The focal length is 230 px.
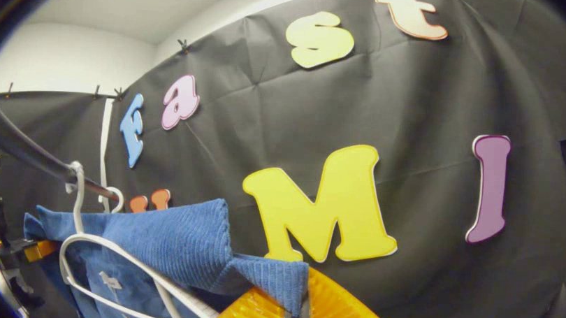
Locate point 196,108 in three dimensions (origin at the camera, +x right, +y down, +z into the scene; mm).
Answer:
(-319, -215, 758)

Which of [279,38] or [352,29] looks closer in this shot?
[352,29]

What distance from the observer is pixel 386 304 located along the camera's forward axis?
413mm

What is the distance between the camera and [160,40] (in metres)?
1.625

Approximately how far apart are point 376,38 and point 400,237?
0.629 m

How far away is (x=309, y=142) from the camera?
0.565m

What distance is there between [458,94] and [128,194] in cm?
131.0

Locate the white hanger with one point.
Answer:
[125,259]

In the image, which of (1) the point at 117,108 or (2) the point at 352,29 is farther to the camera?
(1) the point at 117,108

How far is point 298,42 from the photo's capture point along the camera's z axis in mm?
642

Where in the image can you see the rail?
(26, 149)

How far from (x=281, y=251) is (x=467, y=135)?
58.7 cm

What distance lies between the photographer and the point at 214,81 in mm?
751

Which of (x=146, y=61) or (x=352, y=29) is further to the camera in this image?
(x=146, y=61)

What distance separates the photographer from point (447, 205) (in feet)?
1.284

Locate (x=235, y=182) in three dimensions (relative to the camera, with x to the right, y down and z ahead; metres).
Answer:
(-0.141, 0.077, 0.640)

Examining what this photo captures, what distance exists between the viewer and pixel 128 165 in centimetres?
89.0

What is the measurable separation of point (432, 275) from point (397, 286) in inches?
3.85

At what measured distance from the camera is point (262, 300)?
0.088 metres
